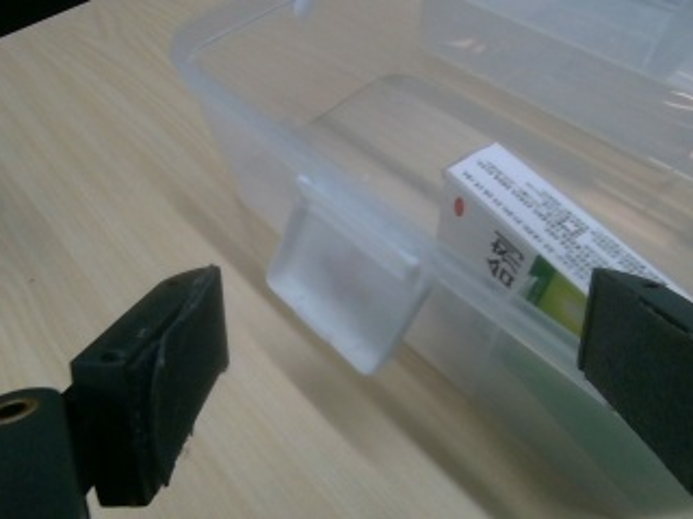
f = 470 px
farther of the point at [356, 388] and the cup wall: not found
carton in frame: true
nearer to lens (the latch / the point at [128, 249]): the latch
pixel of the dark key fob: can't see any dark key fob
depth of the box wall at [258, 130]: 20.7 centimetres
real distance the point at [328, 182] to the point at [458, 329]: 8.0 centimetres
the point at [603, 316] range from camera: 9.2 centimetres
